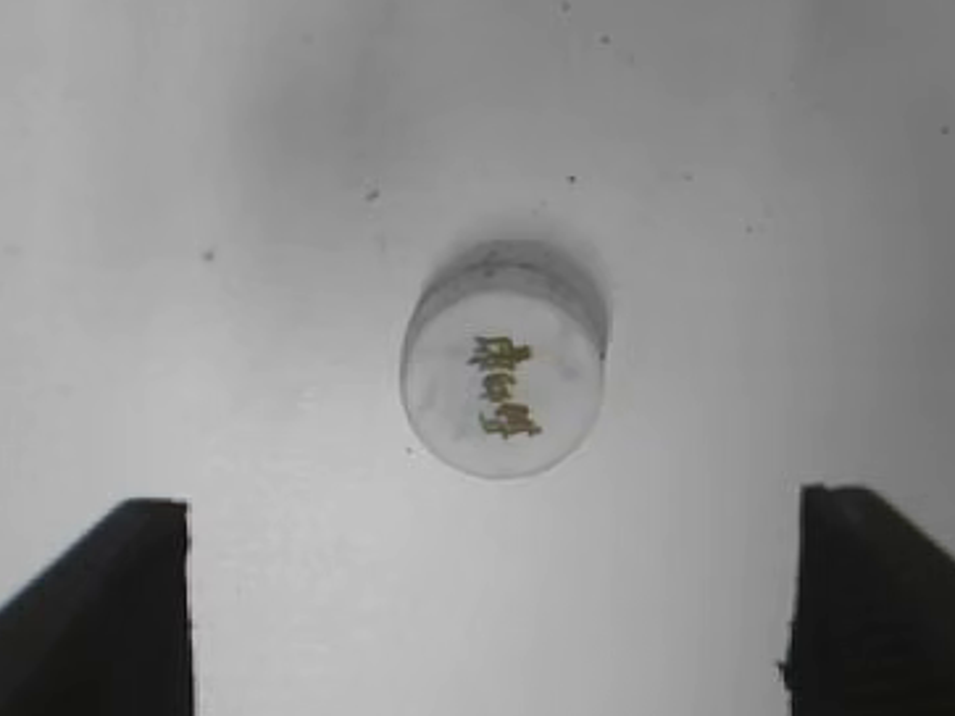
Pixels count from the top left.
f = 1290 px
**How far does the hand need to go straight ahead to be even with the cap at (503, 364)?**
Close to 0.059 m.

